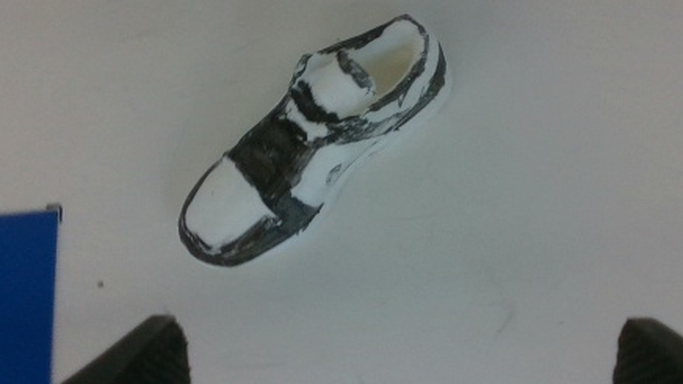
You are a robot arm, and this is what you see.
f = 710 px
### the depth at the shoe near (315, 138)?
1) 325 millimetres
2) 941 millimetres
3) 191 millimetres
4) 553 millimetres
1)

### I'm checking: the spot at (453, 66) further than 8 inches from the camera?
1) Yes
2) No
1)

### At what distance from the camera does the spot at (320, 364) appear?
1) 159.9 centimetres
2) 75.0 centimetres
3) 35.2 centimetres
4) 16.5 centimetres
3)

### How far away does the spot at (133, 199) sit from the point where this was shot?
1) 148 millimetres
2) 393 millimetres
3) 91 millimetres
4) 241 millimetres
2)

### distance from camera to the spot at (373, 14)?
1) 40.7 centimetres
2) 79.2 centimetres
1)

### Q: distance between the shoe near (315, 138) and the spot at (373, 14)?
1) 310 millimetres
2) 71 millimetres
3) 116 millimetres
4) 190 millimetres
3)

